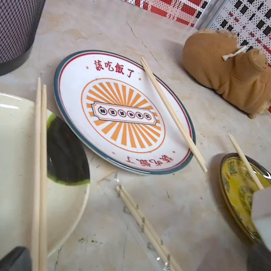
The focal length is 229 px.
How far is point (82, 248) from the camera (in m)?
0.185
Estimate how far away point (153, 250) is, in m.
0.214
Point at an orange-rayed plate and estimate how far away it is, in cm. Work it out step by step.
Position in the image: (71, 82)
Opposite edges: (72, 53), (175, 171)
Size in pixels = sqrt((175 - 72)**2 + (171 - 53)**2) = 157 px
Physical size ~ 19.3 cm
Distance = focal length * physical size / size in pixels = 229 * 19.3 / 157 = 28.2 cm
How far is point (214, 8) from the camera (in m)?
0.801
